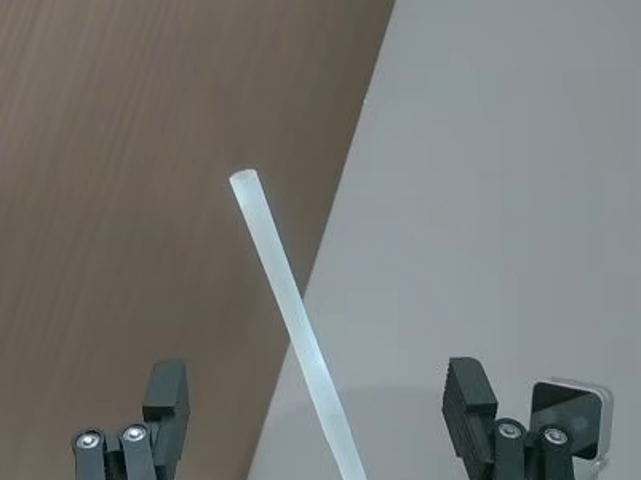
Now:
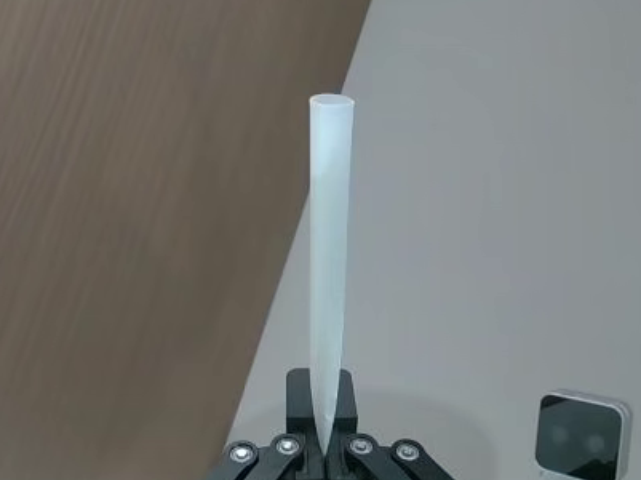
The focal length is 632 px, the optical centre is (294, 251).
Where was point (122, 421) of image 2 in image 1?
hidden
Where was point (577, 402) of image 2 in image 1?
[564, 388]
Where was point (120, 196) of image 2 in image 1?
[162, 207]
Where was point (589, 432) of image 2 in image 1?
[574, 415]
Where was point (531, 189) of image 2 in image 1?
[544, 193]
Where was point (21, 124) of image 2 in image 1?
[79, 149]
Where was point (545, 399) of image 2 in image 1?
[537, 386]
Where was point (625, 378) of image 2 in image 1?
[635, 371]
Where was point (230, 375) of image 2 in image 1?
[262, 369]
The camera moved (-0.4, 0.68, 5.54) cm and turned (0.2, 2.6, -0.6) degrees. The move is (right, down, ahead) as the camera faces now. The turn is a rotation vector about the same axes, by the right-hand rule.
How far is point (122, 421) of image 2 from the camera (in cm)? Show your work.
Match in image 1: hidden, so can't triangulate
Estimated depth ≈ 62.4 cm
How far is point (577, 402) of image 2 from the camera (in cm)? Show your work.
Match in image 1: (564, 388)
Lens distortion: small
Without the rotation = (564, 388) rotated by (-0.2, -2.6, 0.6) degrees = (529, 390)
Shift in x = 529 − 577 = -48 px
Pixels from centre = 529 − 294 = 235 px
Depth = (focal length × move right − pixels from centre × move ahead) / shift = (632 × (-0.4) − 235 × 5.54) / (-48) = (-252.8 − 1301.9) / (-48) = -1554.7 / (-48) = 32.4 cm
